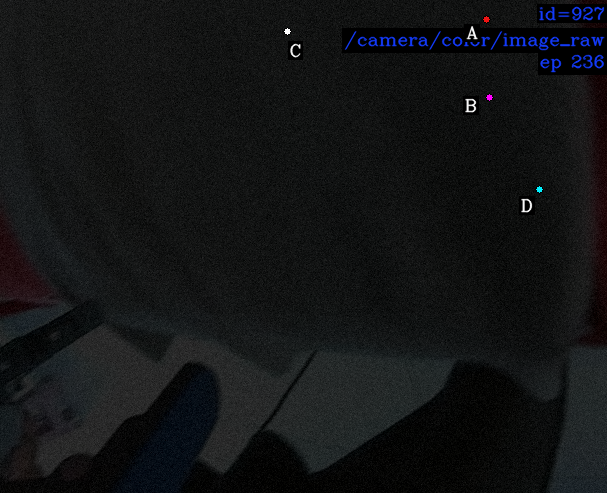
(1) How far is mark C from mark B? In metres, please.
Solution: 0.047
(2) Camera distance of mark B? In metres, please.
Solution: 0.080
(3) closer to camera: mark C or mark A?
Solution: mark A
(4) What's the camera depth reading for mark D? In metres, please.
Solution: 0.085
